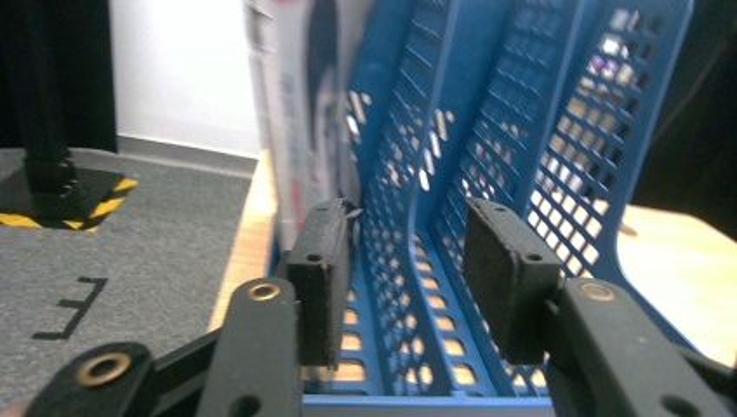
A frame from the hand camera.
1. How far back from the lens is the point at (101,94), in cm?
119.6
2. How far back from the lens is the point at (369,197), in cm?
34.6
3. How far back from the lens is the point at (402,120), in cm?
28.4
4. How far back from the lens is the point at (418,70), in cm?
26.9
